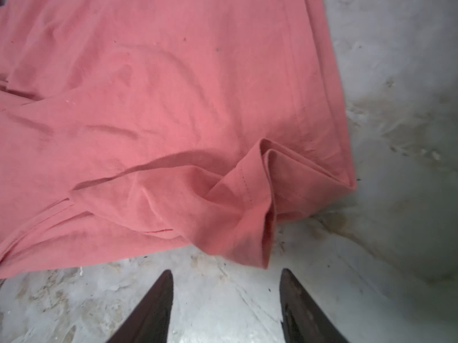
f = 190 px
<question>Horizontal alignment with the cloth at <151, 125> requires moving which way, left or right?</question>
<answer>left</answer>
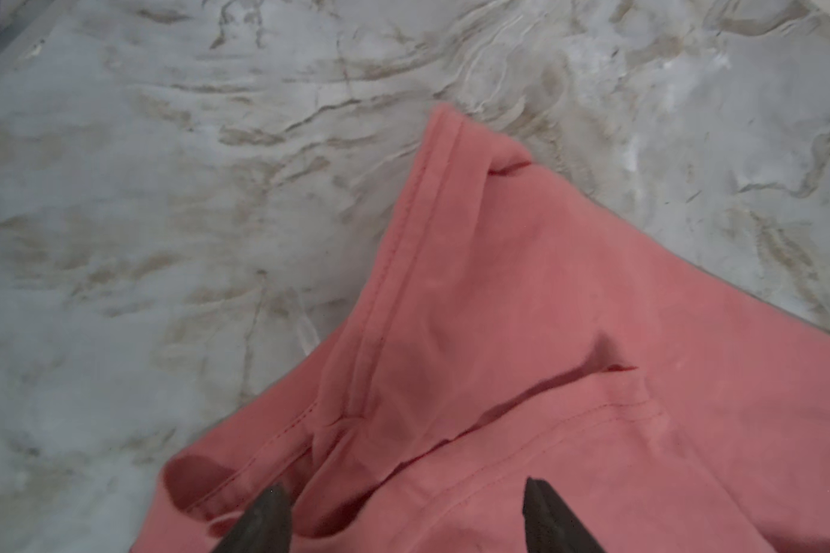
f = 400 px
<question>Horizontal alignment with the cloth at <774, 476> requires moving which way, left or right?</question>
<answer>right</answer>
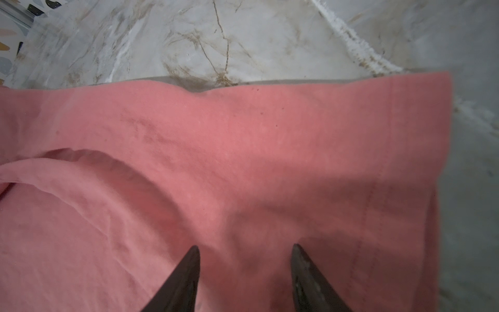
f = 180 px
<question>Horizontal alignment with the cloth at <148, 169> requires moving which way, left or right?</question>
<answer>left</answer>
